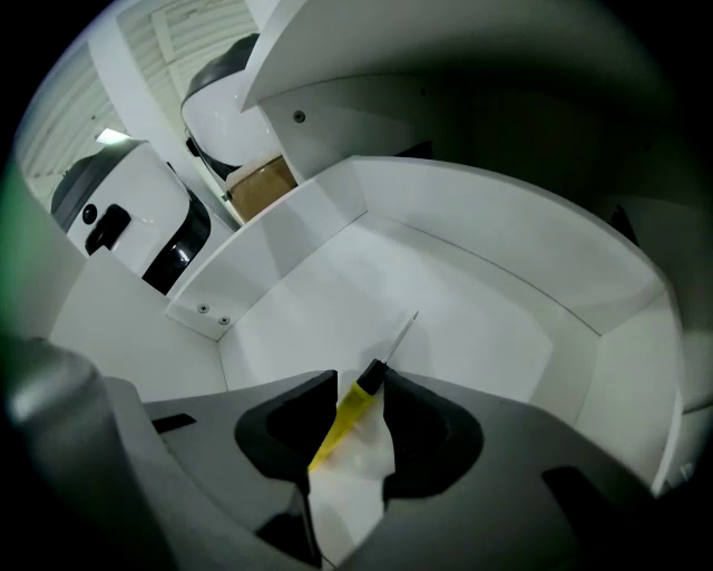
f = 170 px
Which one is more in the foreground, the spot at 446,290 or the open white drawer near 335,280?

The spot at 446,290.

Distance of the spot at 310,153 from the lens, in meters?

0.176 m.

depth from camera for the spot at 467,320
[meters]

0.144 m.

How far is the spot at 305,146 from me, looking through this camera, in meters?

0.168 m.

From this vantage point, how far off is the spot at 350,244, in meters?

0.230 m.

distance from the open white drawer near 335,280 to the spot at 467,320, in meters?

0.153 m.

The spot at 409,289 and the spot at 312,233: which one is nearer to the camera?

The spot at 409,289.

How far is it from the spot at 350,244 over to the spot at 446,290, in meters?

0.137 m.

